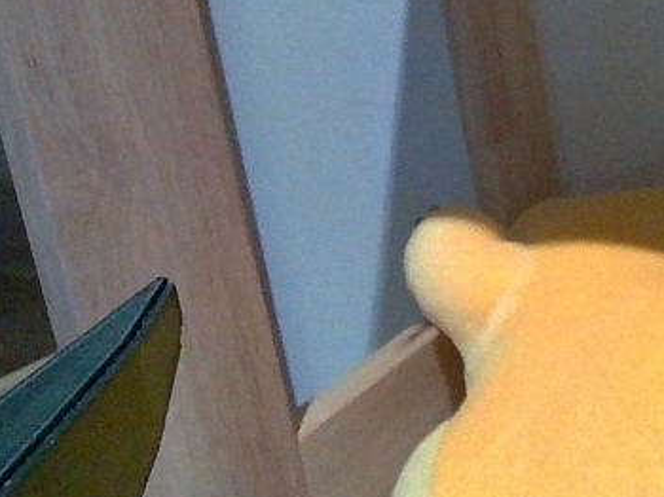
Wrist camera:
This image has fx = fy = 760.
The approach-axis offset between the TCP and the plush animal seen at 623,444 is 4.2 cm.
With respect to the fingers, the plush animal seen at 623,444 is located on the right.
